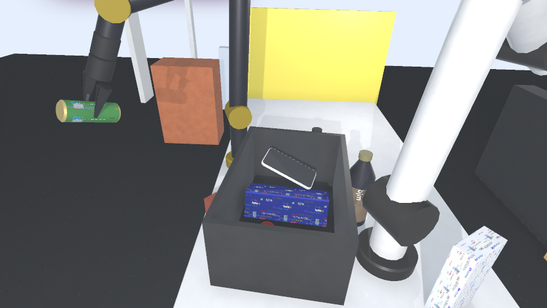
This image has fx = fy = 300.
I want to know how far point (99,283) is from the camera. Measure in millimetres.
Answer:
1335 millimeters.
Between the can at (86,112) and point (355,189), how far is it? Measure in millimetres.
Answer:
672 millimeters.
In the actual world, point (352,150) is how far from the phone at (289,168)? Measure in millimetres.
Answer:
388 millimeters.
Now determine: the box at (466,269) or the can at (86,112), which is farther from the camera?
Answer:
The can.
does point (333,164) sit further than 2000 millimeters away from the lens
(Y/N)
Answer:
N.
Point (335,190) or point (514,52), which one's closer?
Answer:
Point (514,52).
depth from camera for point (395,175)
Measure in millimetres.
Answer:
542 millimeters.
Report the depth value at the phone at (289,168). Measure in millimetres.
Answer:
767 millimeters.
